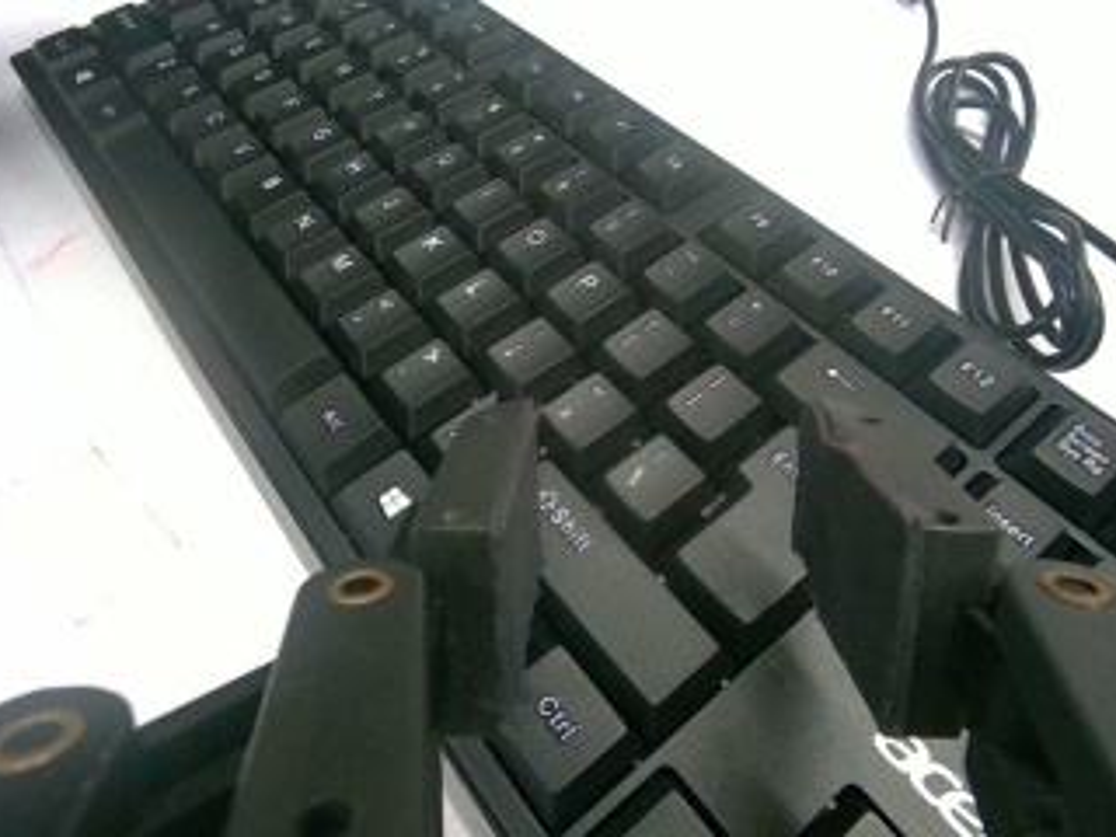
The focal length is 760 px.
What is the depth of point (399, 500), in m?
0.14
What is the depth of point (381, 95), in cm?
20.6
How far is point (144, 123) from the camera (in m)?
0.21
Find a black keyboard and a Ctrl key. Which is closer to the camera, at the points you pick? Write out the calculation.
Black keyboard: at (430, 235), depth ≈ 17.3 cm
Ctrl key: at (563, 744), depth ≈ 11.1 cm
Compare the depths: 11.1 < 17.3
Answer: Ctrl key
